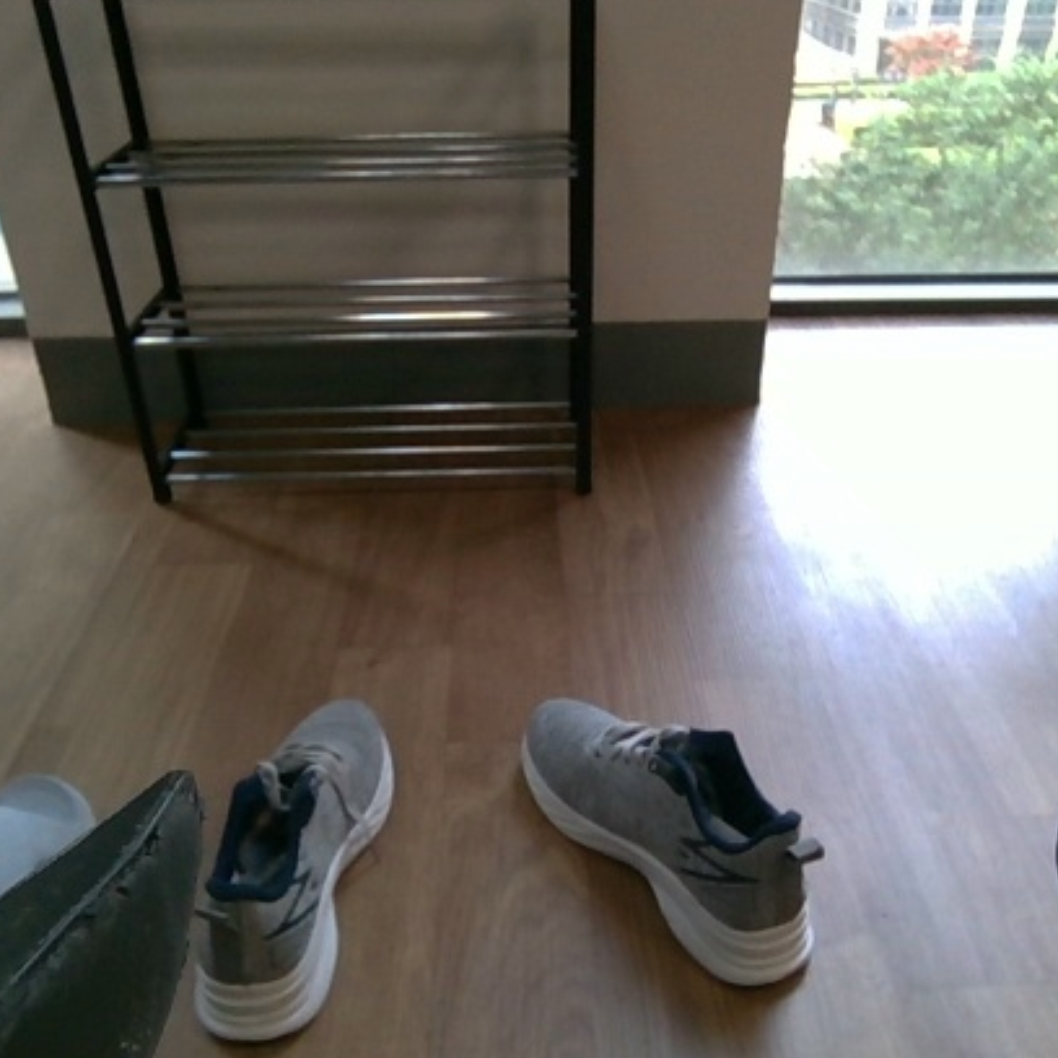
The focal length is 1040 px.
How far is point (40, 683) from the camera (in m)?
0.891
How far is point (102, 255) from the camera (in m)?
1.093
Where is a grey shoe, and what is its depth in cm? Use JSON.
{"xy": [665, 799], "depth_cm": 65.1}
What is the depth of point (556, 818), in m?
0.738
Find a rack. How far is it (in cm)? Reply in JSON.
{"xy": [447, 436], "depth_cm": 132.3}
